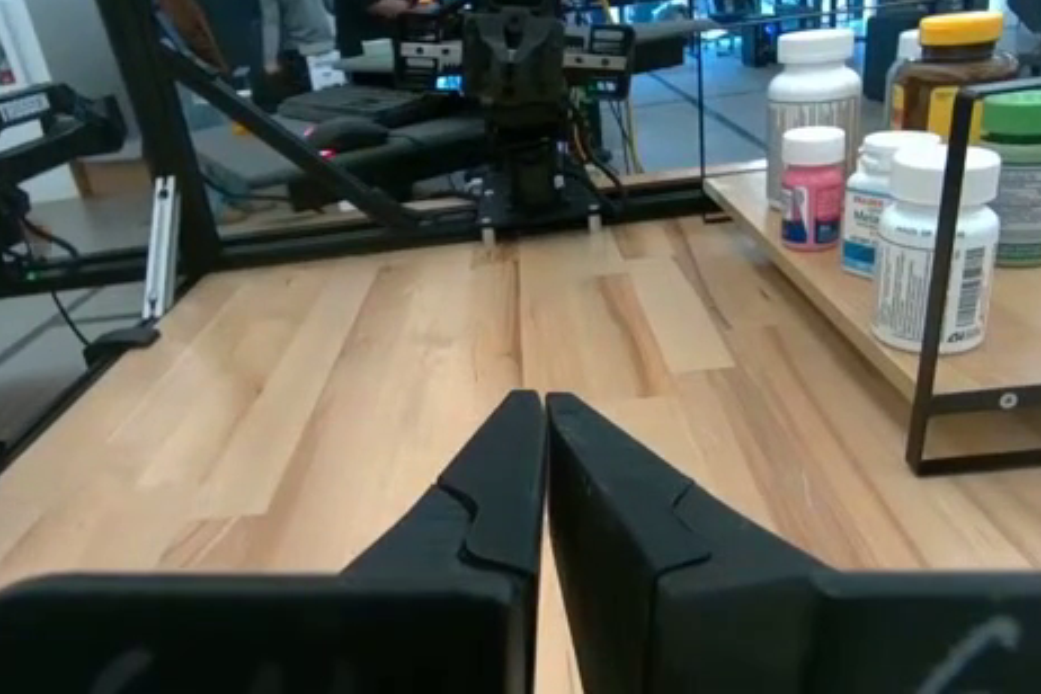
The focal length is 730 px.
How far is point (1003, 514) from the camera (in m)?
0.314
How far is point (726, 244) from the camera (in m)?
0.651
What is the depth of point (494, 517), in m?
0.067
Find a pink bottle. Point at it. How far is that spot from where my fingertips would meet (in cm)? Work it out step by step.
Where the fingertips would meet: pixel (550, 420), depth ≈ 10.9 cm
Pink bottle: pixel (812, 149), depth ≈ 47.8 cm
Forward = object depth - fingertip depth = 47.8 - 10.9 = 36.9 cm
Right of the fingertips ≈ 20.8 cm
Down from the fingertips ≈ -11.4 cm
Straight-line distance = sqrt(forward^2 + right^2 + down^2) = sqrt(36.9^2 + 20.8^2 + (-11.4)^2) = 43.9 cm
